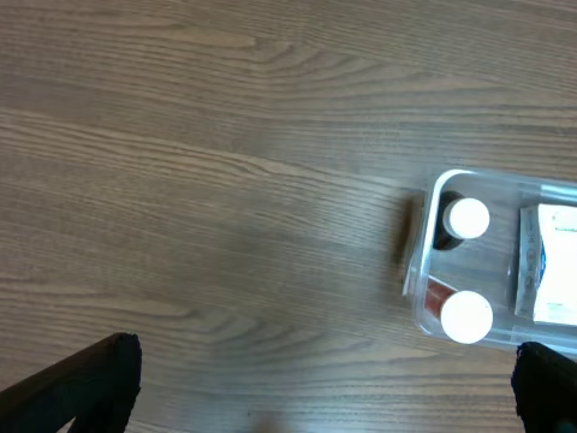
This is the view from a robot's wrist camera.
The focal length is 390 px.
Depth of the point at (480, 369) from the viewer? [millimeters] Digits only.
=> 378
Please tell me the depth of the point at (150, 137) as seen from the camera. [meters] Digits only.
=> 0.410
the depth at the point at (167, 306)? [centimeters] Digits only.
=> 40.4
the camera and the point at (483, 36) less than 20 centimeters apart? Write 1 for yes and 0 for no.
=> 0
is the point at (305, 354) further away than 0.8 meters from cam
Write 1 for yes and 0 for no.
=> 0
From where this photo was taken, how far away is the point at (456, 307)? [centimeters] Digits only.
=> 24.7
